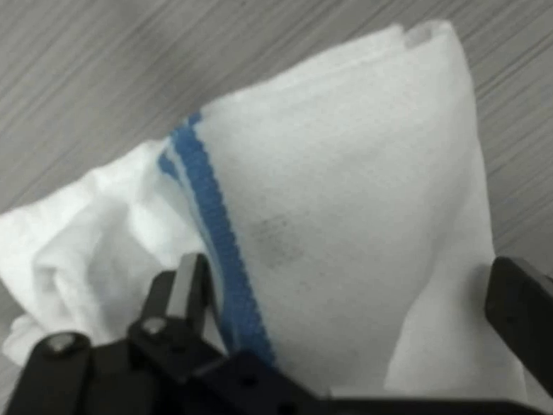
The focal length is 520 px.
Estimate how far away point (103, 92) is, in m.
0.143
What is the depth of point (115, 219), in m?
0.154
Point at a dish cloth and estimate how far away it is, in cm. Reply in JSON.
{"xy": [314, 181], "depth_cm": 12.6}
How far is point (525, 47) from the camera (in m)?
0.140
